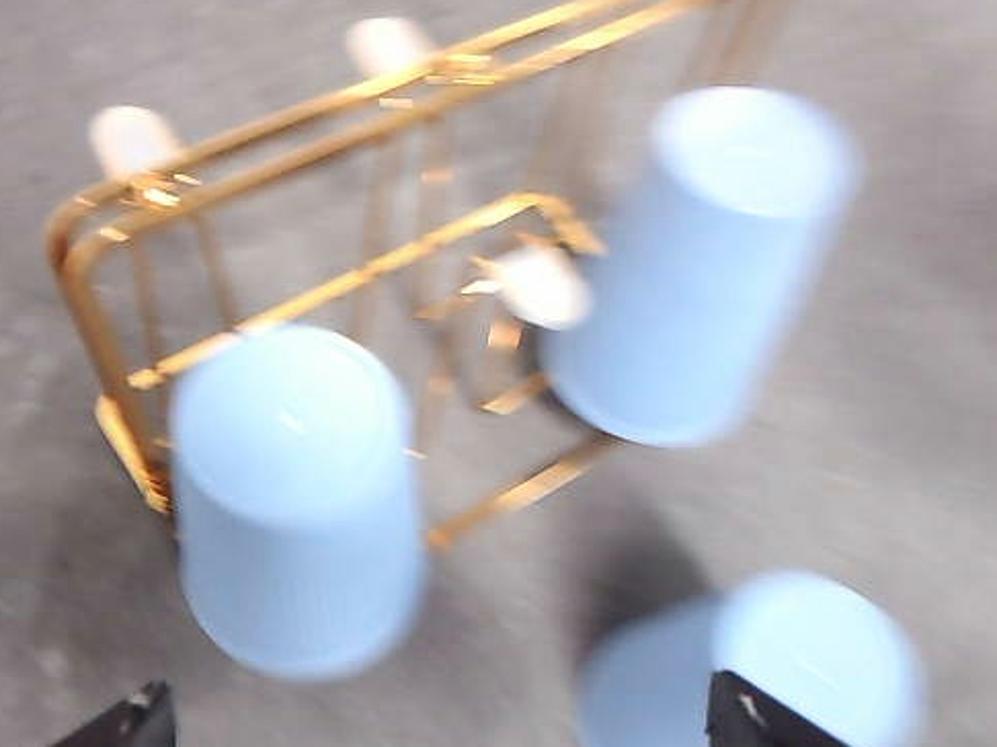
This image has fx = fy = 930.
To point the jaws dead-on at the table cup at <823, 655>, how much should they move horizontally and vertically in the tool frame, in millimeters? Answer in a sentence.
The sideways and vertical offset from the gripper's axis to the table cup at <823, 655> is 99 mm right and 58 mm down.
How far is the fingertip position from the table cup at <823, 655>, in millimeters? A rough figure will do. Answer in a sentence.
From the fingertips, the distance to the table cup at <823, 655> comes to 159 mm.
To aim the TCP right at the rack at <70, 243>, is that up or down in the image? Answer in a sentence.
In this camera frame, the fingers aim at the rack at <70, 243> once they move up.
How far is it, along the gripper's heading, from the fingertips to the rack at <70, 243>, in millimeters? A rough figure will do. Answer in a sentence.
The gripper's remaining advance to be level with the rack at <70, 243> is 127 mm.
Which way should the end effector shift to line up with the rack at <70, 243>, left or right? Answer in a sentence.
With the gripper as reference, the rack at <70, 243> sits to the left.
